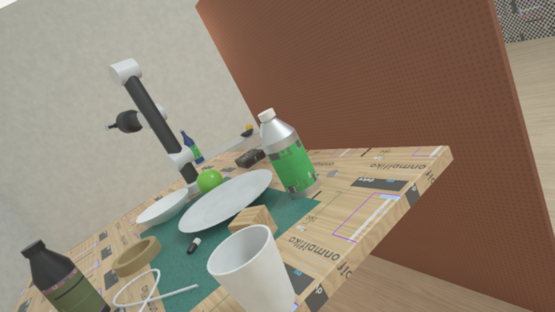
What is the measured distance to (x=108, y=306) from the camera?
538 millimetres

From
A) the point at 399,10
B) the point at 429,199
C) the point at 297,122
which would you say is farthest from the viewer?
the point at 297,122

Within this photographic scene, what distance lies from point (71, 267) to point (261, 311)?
0.364m

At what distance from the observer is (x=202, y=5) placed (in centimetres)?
125.6

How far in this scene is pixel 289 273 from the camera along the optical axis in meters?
0.400

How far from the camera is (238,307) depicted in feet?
1.267

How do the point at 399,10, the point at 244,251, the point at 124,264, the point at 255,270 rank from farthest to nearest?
the point at 399,10 > the point at 124,264 > the point at 244,251 > the point at 255,270

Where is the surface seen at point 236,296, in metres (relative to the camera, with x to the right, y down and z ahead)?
(-0.042, 0.148, 0.323)

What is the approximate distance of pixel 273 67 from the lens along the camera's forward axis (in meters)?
1.127

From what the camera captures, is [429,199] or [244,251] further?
[429,199]

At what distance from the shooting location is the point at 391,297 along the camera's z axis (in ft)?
3.585

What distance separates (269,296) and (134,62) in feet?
2.560

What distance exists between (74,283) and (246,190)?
0.373 m

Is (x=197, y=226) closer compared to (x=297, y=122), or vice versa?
(x=197, y=226)

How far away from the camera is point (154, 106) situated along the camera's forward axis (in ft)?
2.920

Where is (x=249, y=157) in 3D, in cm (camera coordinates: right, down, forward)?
(-8.3, 0.5, 92.8)

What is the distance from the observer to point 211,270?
1.058ft

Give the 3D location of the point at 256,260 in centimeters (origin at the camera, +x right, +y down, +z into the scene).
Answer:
(-2.1, 10.4, 30.6)

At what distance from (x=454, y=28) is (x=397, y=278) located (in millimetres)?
898

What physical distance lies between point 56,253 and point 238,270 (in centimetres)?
38.1

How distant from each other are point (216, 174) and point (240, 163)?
0.124 metres

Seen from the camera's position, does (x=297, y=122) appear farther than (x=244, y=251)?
Yes

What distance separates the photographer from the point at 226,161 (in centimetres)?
115.5
